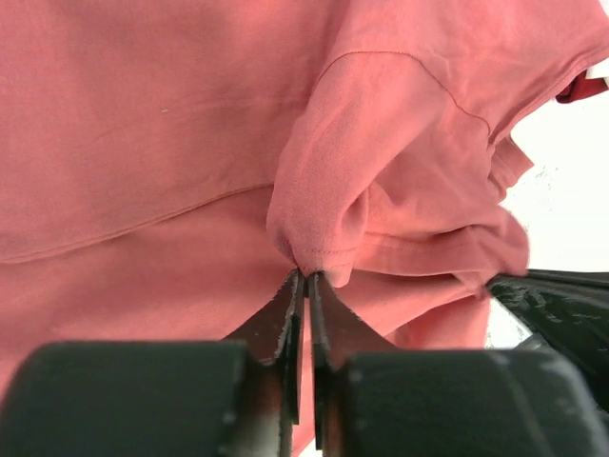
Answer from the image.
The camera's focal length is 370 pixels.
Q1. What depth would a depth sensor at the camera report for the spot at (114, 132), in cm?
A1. 16.1

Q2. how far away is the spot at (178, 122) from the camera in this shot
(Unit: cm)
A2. 17.3

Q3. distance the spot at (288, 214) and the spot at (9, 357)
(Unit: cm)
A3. 13.5

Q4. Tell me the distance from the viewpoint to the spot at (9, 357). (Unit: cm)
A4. 15.7

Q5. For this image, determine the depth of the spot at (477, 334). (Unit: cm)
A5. 22.1

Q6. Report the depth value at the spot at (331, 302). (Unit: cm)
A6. 10.3

